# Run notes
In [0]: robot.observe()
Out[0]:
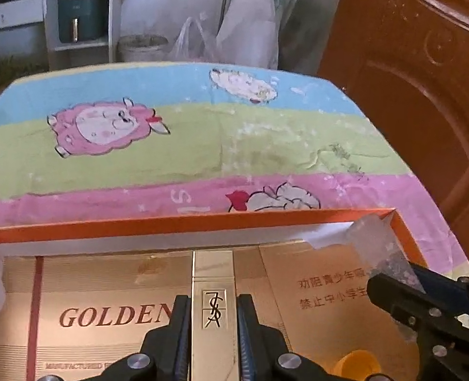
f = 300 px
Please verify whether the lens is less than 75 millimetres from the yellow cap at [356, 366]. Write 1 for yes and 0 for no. 0
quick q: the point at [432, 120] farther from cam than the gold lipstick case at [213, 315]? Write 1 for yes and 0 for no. 1
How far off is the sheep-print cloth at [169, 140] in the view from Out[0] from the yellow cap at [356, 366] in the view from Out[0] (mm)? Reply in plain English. It's about 238 millimetres.
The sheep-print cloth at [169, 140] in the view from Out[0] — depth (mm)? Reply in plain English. The camera is 273 millimetres from the sheep-print cloth at [169, 140] in the view from Out[0].
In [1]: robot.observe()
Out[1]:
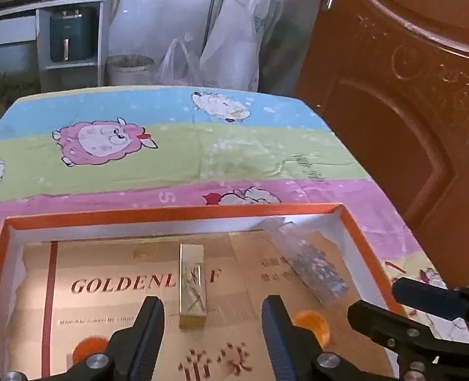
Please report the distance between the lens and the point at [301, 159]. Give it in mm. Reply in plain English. Its depth is about 390 millimetres.
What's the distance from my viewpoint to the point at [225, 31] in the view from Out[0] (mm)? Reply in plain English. About 1266 millimetres from the camera.
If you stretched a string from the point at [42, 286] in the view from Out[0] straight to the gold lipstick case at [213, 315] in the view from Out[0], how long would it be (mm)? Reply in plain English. That's roughly 117 millimetres.
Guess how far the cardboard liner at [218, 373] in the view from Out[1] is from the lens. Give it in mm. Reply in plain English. Its depth is about 162 millimetres.
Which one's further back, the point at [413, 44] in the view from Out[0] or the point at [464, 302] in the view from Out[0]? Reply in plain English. The point at [413, 44] in the view from Out[0] is farther.
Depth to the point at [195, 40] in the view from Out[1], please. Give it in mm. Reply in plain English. 1738 millimetres, roughly.
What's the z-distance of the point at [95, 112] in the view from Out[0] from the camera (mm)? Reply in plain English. Roughly 295 millimetres.
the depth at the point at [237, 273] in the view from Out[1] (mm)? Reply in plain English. Approximately 225 millimetres.
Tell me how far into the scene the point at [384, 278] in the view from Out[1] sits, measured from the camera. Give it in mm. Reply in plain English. I'd estimate 219 millimetres.
